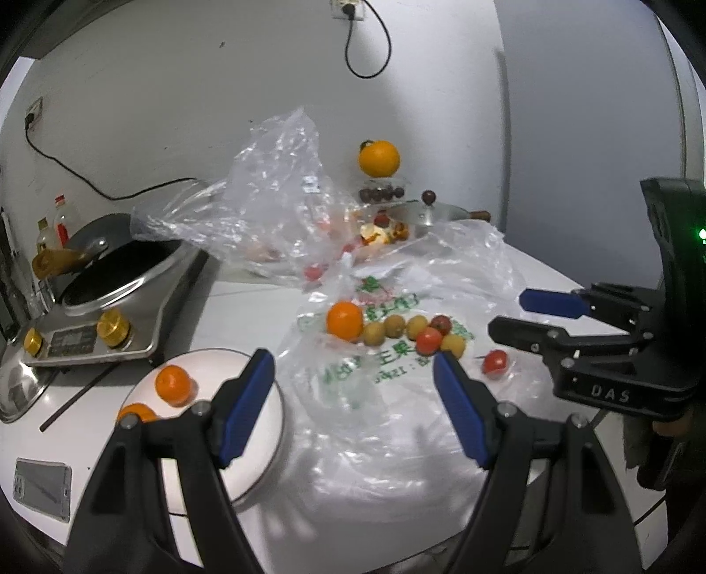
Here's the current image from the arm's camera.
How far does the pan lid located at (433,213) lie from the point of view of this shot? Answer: Estimated at 47.4cm.
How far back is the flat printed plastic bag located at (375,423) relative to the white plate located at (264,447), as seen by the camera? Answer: 2.9cm behind.
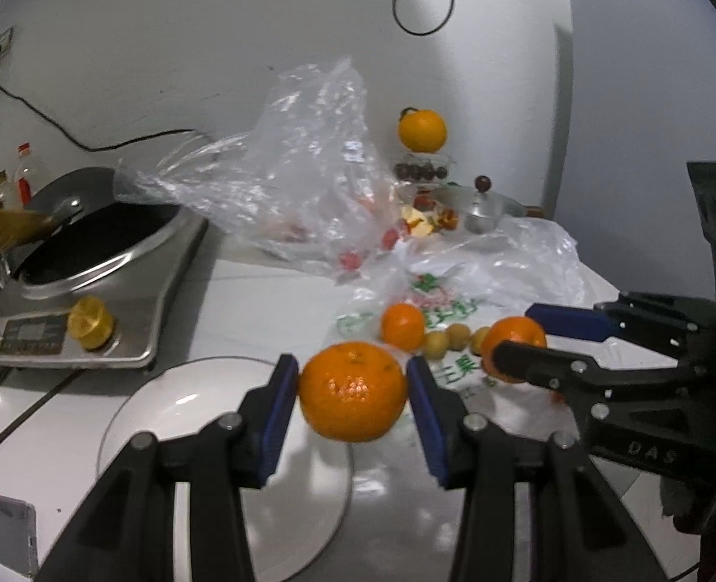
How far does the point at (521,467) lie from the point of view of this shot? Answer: Estimated at 6.4cm.
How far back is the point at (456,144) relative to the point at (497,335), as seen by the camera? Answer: 52.2cm behind.
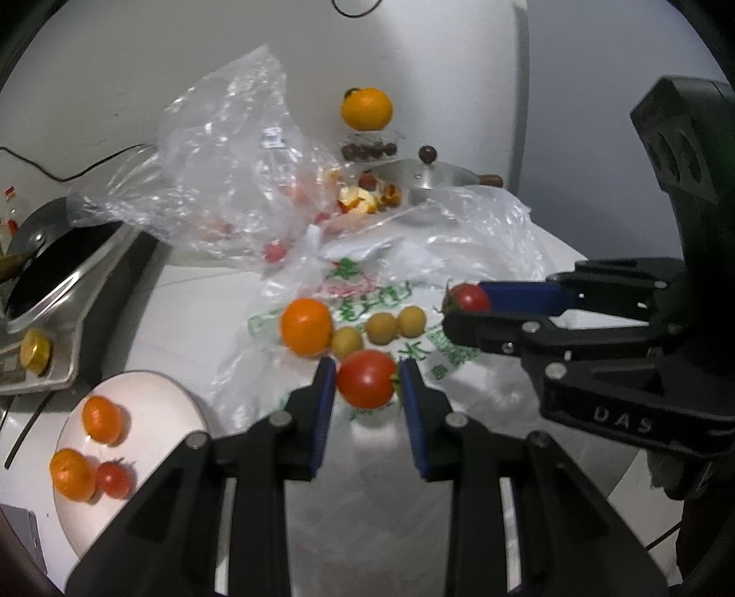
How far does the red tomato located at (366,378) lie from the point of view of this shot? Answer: Estimated at 11.4cm.
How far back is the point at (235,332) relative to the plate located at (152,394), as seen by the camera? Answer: 8.4cm behind.
